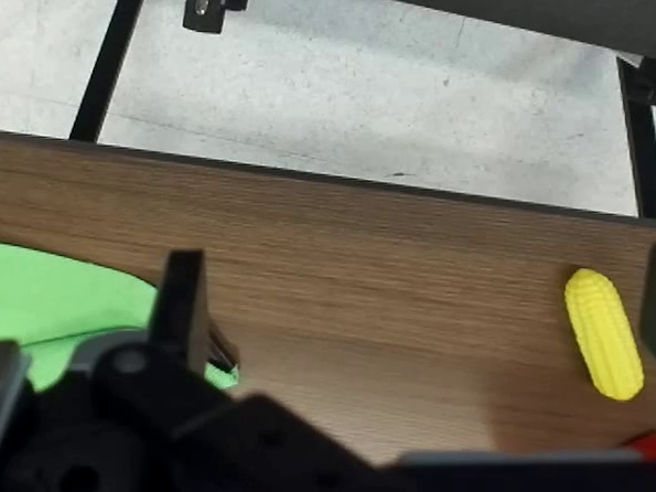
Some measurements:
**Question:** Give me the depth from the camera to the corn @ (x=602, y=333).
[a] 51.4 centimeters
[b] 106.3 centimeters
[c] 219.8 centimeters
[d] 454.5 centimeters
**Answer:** [a] 51.4 centimeters

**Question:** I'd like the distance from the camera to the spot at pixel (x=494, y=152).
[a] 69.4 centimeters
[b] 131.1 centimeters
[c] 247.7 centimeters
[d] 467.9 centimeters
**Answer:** [b] 131.1 centimeters

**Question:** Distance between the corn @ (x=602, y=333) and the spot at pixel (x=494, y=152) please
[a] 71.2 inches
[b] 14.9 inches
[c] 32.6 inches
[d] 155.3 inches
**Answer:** [c] 32.6 inches

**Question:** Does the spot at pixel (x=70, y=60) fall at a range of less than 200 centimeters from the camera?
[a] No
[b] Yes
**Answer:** [b] Yes

